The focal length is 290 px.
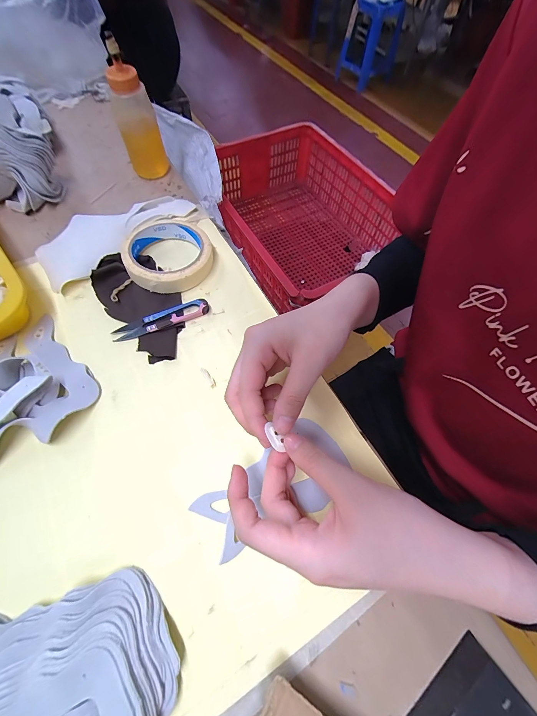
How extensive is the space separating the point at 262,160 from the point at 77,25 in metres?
0.553

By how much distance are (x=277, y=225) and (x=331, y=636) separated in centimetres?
98.9

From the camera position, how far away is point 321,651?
0.657ft

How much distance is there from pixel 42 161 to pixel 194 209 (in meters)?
0.184

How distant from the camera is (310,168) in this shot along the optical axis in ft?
3.268

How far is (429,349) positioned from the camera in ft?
0.919

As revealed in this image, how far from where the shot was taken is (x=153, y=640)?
189mm

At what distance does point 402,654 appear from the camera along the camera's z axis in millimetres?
201

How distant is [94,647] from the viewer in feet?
0.583

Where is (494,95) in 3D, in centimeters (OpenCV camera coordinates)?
(14.2, -16.5, 18.3)

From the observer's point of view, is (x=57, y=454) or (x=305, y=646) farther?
(x=57, y=454)

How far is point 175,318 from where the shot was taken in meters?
0.308

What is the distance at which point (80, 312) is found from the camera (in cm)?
31.4

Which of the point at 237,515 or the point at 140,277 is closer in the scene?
the point at 237,515

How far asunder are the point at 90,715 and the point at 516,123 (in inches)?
17.09

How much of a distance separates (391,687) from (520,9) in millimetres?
432

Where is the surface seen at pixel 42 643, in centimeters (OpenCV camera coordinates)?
(-14.2, 17.9, 18.2)

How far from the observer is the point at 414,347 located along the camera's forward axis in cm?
30.2

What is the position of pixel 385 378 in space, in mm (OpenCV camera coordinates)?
(150, 26, 374)

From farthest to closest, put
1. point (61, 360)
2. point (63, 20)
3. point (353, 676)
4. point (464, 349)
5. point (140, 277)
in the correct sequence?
point (63, 20) > point (140, 277) > point (61, 360) > point (464, 349) > point (353, 676)

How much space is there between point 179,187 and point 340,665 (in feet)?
1.747

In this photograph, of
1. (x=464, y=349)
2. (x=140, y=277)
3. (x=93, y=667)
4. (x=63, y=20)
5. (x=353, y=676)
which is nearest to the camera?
(x=93, y=667)
